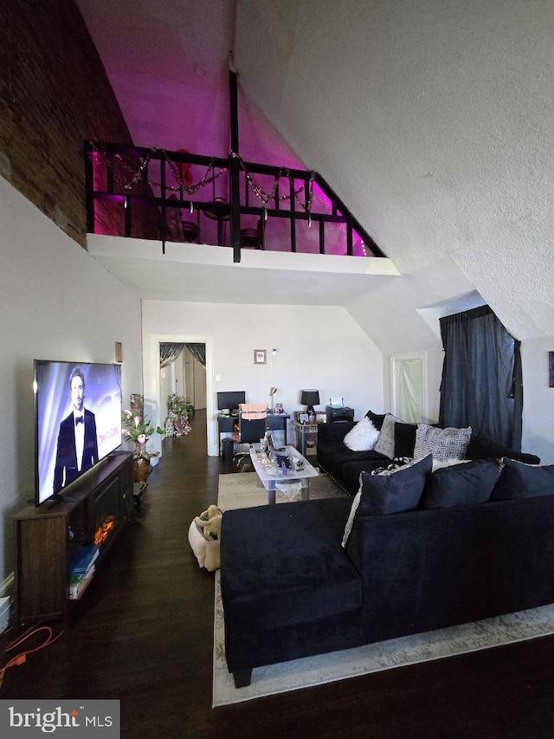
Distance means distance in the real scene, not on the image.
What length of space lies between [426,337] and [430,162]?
2471 millimetres

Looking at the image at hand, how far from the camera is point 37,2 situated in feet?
6.66

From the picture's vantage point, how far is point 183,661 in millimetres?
1419

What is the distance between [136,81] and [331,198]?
2813 mm

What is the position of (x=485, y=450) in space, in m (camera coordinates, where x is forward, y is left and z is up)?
(2.50, -1.88, -0.73)

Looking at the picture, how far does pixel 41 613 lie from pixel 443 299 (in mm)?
4385

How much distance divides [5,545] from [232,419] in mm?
3168

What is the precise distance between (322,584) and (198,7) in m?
4.72

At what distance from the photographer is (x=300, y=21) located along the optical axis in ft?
6.98

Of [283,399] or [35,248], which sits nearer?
[35,248]

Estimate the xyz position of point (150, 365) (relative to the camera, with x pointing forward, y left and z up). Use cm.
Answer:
(471, 216, 7)

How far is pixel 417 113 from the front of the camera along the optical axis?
6.52ft

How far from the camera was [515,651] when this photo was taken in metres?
1.46

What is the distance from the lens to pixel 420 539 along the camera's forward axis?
1.45 metres

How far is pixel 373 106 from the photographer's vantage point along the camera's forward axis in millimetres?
2180

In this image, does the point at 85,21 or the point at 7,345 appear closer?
the point at 7,345

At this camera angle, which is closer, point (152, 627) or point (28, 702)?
point (28, 702)

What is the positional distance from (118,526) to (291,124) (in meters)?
4.46

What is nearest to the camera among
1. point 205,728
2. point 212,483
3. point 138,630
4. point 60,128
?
point 205,728

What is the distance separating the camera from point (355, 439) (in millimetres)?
3754

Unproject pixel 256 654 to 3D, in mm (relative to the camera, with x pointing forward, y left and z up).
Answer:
(1286, 95, -1323)

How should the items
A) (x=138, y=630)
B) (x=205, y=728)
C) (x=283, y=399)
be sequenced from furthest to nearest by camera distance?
(x=283, y=399), (x=138, y=630), (x=205, y=728)

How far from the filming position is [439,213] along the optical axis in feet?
8.00
